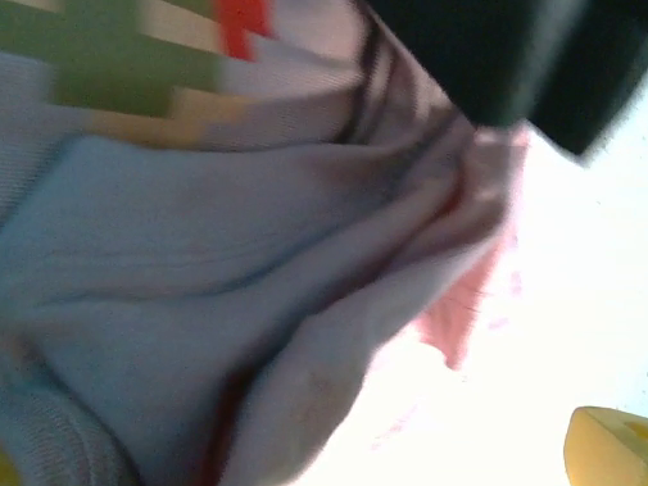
Query: Tell me the distance between the camera and the spot at x=483, y=358. Round it.
Result: About 23 centimeters
Query: What's the distance to the spot at x=137, y=0 from the camera position? Round it.
Result: About 10 centimeters
Query: What's the depth to the spot at x=554, y=228? Round it.
Result: About 24 centimeters
Query: Where along the depth axis is the spot at x=543, y=66, counting from the camera? Round it.
Result: About 7 centimeters
Query: The spot at x=538, y=239 is how far from the camera? Round it.
Result: About 23 centimeters
Query: Is the spot at x=288, y=50 less than 8.1 centimeters from the camera? Answer yes or no.
Result: No
